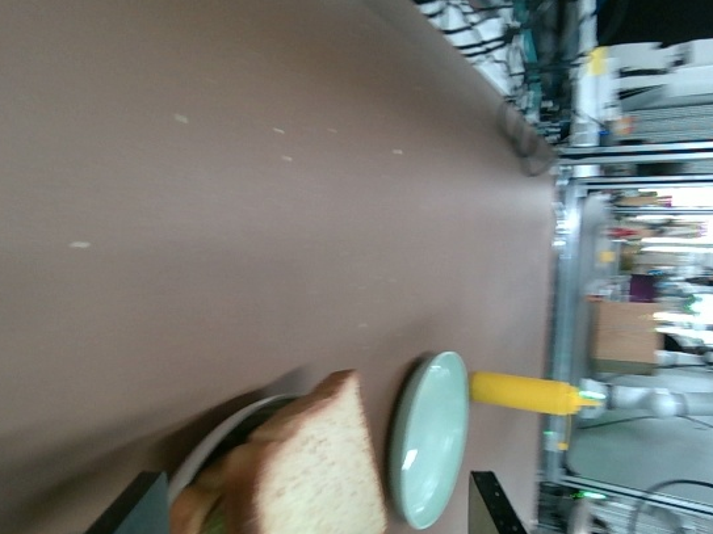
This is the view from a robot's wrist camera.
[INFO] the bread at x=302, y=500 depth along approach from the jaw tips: 10.5 cm
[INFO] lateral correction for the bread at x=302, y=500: Left
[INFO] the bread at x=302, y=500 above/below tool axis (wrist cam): Down: 6.2 cm
